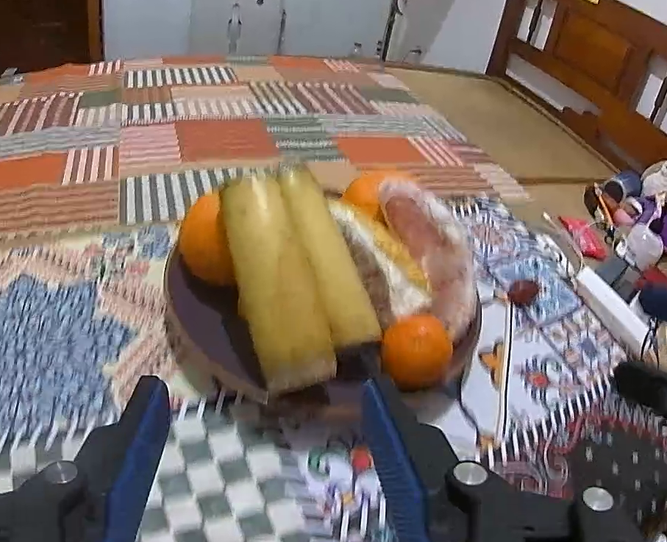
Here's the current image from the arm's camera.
Query: From where this photo was taken, how far away is the spot at (544, 326)? I need it in metres.
Result: about 0.314 m
Query: Could you check which is nearer to the camera, the spot at (122, 476) or the spot at (225, 93)?
Result: the spot at (122, 476)
Query: Which is at less depth: the spot at (173, 306) or the spot at (595, 279)?
Result: the spot at (173, 306)
Query: Does the spot at (433, 115) or the spot at (244, 465) sit farther from the camera?
Result: the spot at (433, 115)
Query: The spot at (225, 93) is how far from the spot at (595, 279)? I need it in metres.
Result: about 0.859 m
Query: How far do you reckon the spot at (433, 115) is from the spot at (544, 326)? I need it in metres.
Result: about 0.918 m
